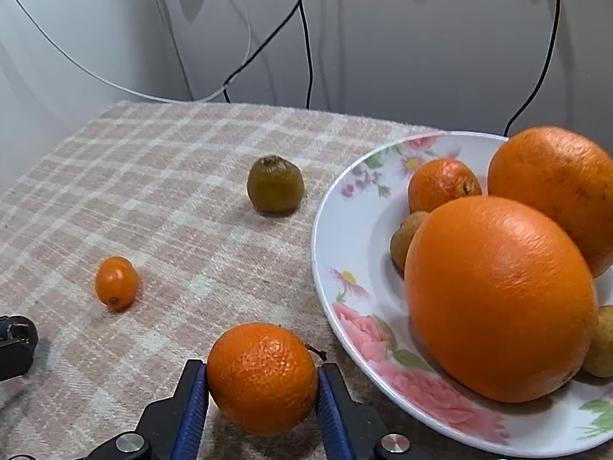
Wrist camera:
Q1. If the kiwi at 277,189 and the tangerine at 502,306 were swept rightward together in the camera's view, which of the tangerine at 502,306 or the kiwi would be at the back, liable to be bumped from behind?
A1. the kiwi

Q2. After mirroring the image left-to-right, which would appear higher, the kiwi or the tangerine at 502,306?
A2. the kiwi

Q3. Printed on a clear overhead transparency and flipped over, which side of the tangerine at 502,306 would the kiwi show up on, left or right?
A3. right

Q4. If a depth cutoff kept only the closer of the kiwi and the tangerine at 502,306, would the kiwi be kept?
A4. no

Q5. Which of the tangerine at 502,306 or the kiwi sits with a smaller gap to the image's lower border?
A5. the tangerine

